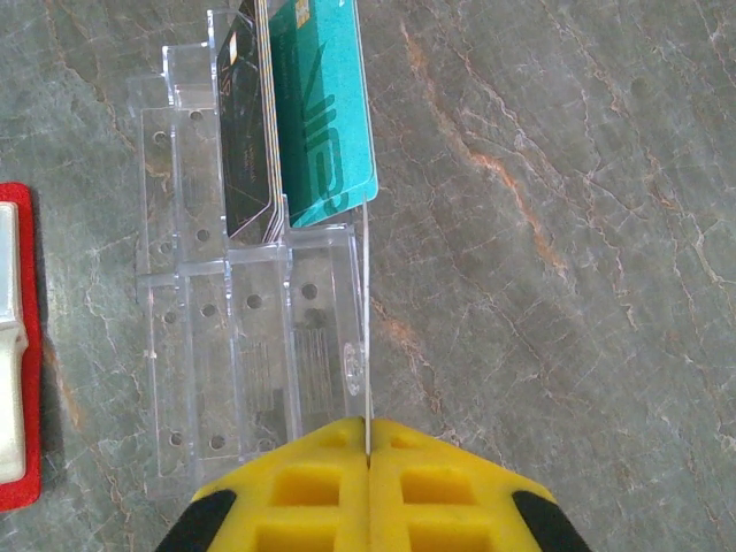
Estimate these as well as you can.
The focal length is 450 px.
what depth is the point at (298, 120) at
The camera is 170 mm from the point at (298, 120).

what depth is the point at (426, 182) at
The camera is 262 mm from the point at (426, 182).

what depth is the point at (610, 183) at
The camera is 276 mm from the point at (610, 183).

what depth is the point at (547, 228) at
The camera is 267 mm from the point at (547, 228).

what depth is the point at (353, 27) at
The camera is 148 mm from the point at (353, 27).

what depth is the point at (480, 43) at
The camera is 278 mm from the point at (480, 43).

